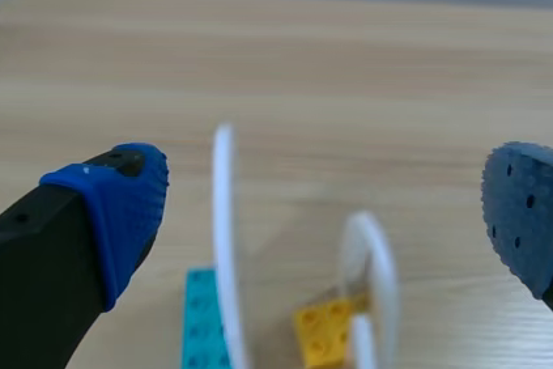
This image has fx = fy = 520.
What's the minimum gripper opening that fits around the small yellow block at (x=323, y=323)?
Approximately 2.5 centimetres.
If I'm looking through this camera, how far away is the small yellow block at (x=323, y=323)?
Approximately 27.4 centimetres.
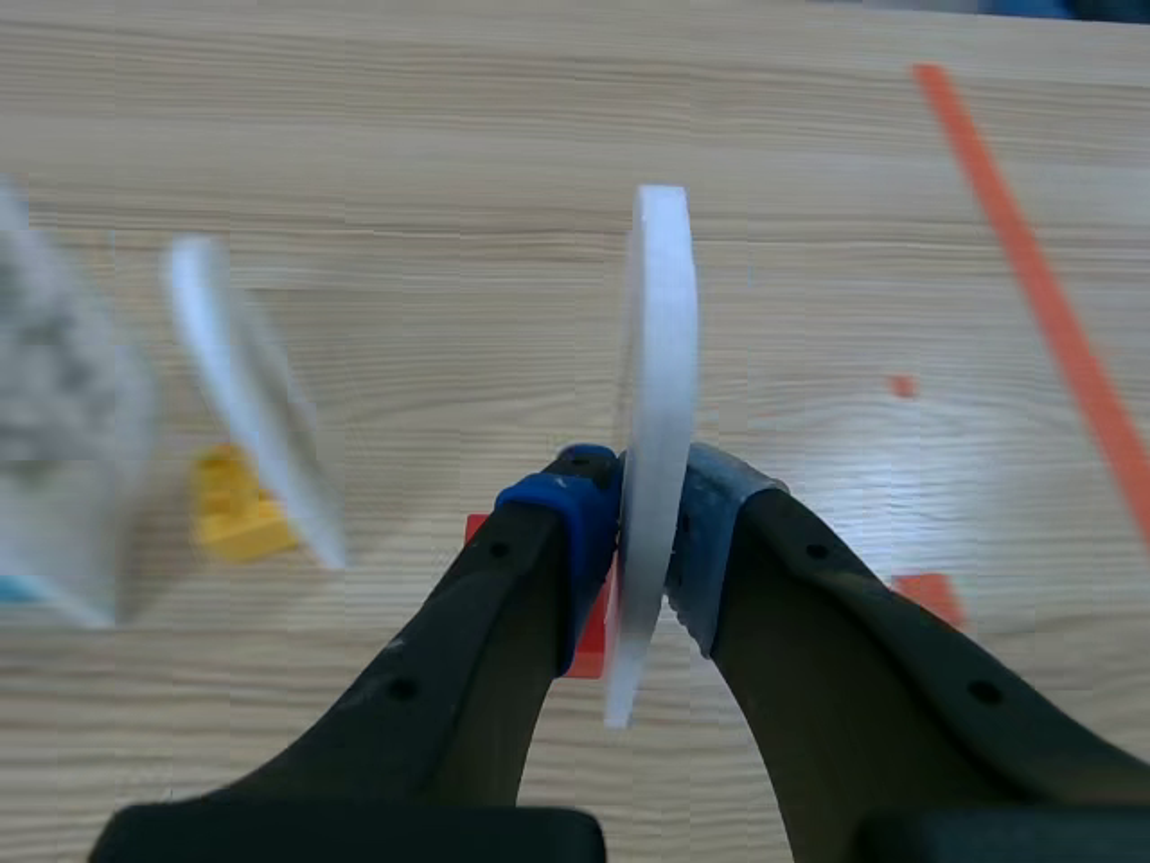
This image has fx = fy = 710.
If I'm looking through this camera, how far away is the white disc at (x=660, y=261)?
Approximately 10.7 centimetres.
